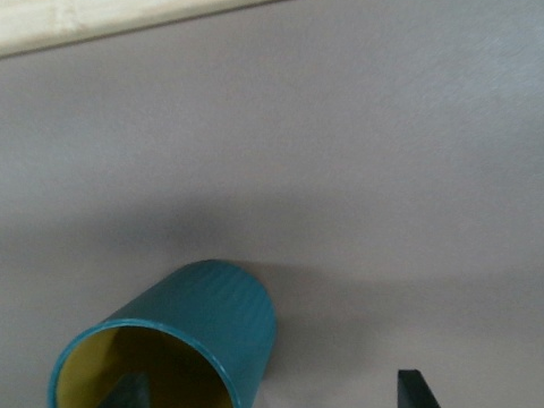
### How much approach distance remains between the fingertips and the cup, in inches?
0.5 in.

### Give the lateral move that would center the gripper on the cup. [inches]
Left: 1.2 in.

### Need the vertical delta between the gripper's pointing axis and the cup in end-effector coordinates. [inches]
Up: 0.5 in.

